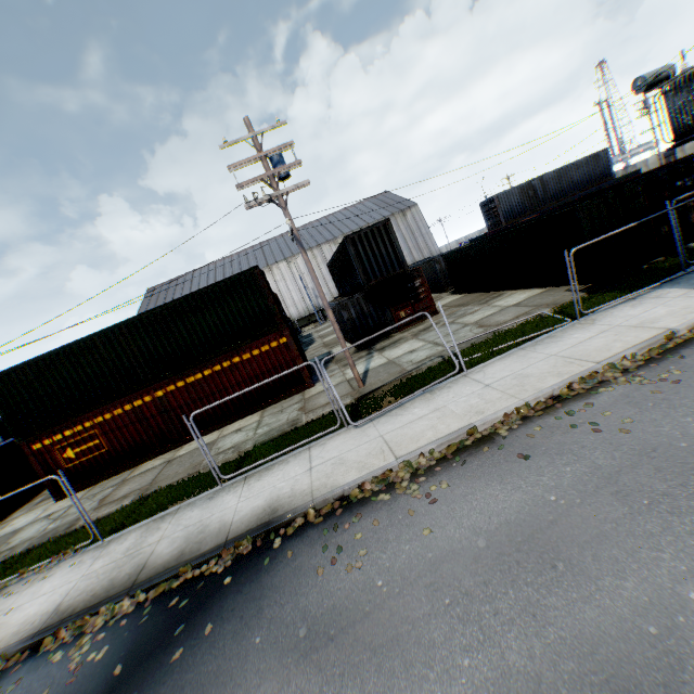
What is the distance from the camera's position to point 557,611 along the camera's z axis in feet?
11.5

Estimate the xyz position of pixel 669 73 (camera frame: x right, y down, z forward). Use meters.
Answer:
(15.24, -12.93, 16.39)

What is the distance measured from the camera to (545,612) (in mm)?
3547

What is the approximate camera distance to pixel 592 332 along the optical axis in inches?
359

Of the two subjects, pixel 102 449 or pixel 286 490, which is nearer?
pixel 286 490

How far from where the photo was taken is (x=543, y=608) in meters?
3.58

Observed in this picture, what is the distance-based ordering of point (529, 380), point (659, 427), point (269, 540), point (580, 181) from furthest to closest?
point (580, 181) > point (529, 380) > point (269, 540) > point (659, 427)

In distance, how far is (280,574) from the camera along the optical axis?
564cm

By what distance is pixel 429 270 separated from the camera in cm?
2964

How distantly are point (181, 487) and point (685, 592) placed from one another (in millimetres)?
11347

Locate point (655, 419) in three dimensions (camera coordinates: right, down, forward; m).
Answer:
(4.89, 1.14, 5.50)

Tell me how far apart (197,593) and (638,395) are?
8.52 m

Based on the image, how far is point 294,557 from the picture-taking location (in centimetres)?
587

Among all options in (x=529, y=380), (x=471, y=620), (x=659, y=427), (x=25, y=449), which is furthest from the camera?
(x=25, y=449)

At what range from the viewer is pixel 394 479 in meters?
6.83

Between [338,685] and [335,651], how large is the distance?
37 centimetres

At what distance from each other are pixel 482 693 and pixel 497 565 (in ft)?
4.43

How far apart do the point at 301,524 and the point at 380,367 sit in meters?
8.63

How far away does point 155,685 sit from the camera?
181 inches

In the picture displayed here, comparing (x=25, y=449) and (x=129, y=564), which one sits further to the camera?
(x=25, y=449)

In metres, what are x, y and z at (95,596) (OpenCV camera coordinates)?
(-4.95, 4.92, 6.84)

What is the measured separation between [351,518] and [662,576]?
4198 mm

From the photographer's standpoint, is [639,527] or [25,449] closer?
[639,527]
